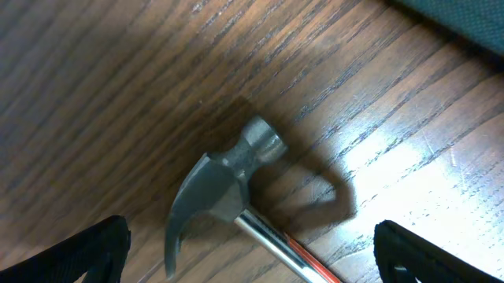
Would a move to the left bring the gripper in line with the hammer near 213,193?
Yes.

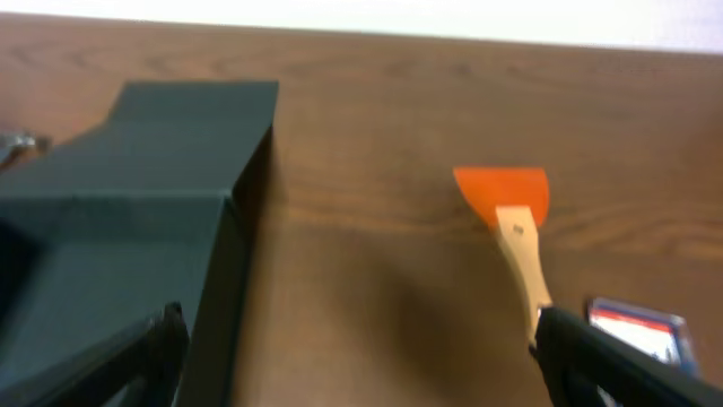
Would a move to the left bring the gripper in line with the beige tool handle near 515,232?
No.

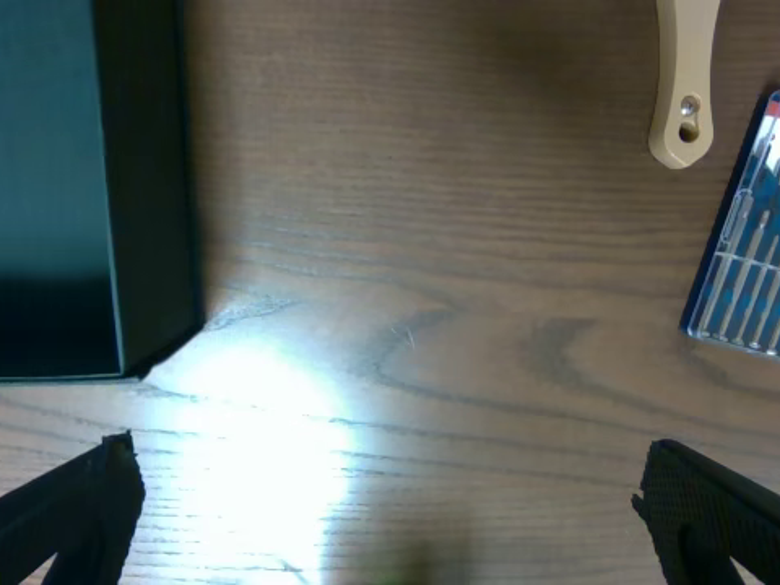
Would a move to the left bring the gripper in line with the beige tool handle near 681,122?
No.

